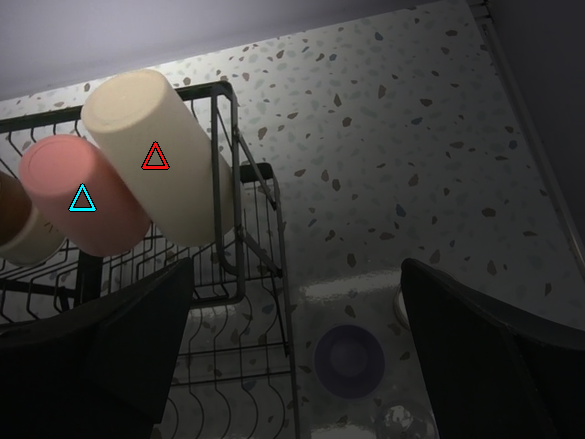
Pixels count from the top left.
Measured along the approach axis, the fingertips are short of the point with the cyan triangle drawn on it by 9.8 centimetres.
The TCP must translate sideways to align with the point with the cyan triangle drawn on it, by 15.6 centimetres to the left.
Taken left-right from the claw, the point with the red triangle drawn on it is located 9.5 centimetres to the left.
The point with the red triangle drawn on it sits 23.9 centimetres from the camera.
